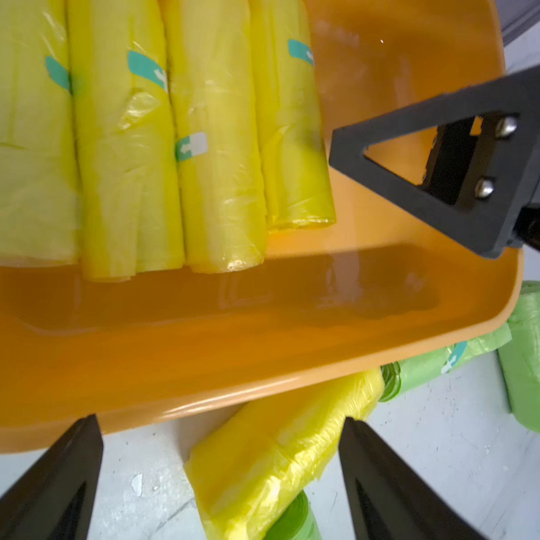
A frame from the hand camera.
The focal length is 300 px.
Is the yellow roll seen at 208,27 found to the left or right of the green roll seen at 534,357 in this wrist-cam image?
left
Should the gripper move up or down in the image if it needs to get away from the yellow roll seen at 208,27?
down
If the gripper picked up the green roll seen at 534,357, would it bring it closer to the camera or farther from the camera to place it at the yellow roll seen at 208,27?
closer
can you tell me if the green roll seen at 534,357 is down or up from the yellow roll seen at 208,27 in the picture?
down
